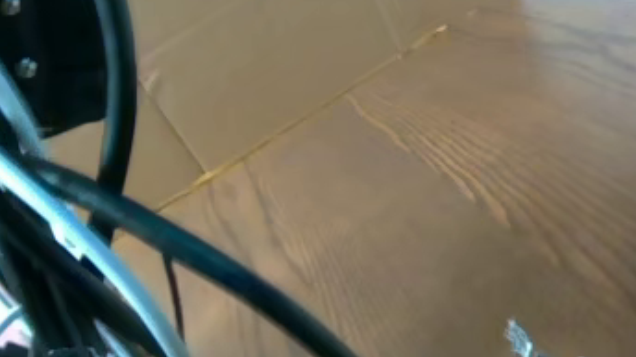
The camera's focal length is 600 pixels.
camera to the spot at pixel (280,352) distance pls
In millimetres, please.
Around 557 mm.
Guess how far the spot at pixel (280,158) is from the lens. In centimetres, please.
Around 92 cm.
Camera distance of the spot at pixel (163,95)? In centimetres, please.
Around 93 cm.
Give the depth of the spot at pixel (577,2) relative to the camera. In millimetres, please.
Around 837 mm.
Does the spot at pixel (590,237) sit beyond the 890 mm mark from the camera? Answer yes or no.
No.
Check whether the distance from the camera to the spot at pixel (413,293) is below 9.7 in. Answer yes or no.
No.
